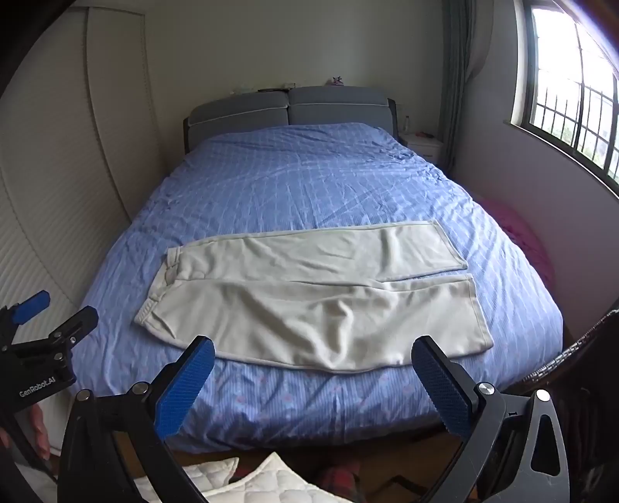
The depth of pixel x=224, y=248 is 676 mm.
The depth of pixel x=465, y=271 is 583 mm.
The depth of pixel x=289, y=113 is 1578 mm.
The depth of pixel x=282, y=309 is 485 mm.
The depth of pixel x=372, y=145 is 1405 mm.
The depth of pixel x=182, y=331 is 465 mm.
